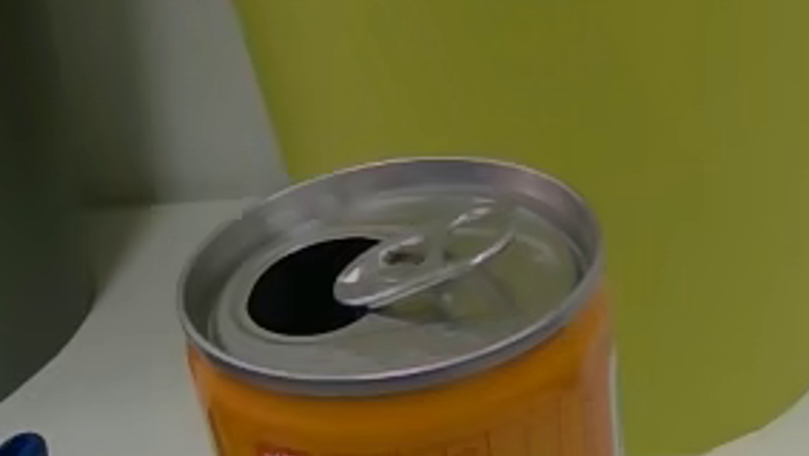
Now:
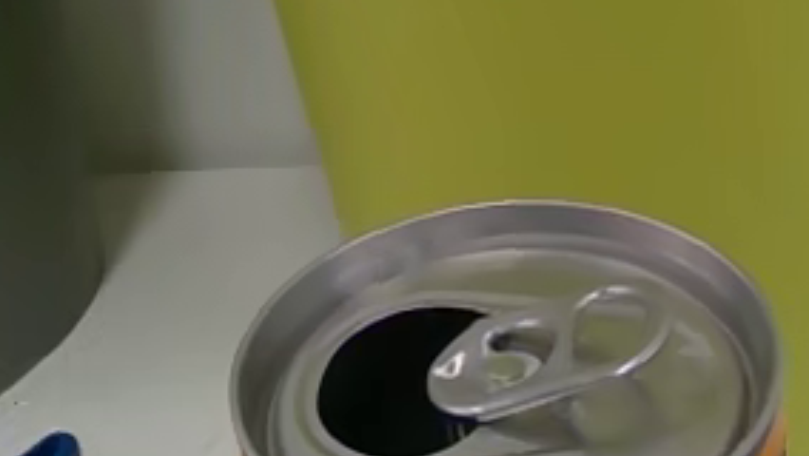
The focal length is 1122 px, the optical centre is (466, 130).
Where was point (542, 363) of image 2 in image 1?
[420, 265]
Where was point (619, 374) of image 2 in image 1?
[474, 265]
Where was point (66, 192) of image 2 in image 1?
[59, 217]
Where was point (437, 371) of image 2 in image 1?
[341, 279]
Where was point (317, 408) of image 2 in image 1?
[247, 308]
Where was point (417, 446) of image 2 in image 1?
[322, 327]
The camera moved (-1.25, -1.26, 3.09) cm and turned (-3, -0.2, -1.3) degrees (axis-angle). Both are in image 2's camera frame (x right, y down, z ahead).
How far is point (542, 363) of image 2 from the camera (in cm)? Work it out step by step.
In image 1: (420, 265)
Lens distortion: small
Without the rotation = (420, 265) rotated by (3, 0.2, 1.3) degrees = (422, 205)
Parallax in y = 205 - 363 = -158 px
Pixels from centre = 205 - 130 = 75 px
Depth = (focal length * move down - pixels from centre * move ahead) / parallax = (1122 * (-1.26) - 75 * 3.09) / (-158) = (-1413.72 - 231.75) / (-158) = -1645.47 / (-158) = 10.4 cm
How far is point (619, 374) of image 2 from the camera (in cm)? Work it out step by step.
In image 1: (474, 265)
Lens distortion: small
Without the rotation = (474, 265) rotated by (3, 0.2, 1.3) degrees = (475, 206)
Parallax in y = 206 - 374 = -168 px
Pixels from centre = 206 - 130 = 76 px
Depth = (focal length * move down - pixels from centre * move ahead) / parallax = (1122 * (-1.26) - 76 * 3.09) / (-168) = (-1413.72 - 234.84) / (-168) = -1648.56 / (-168) = 9.8 cm
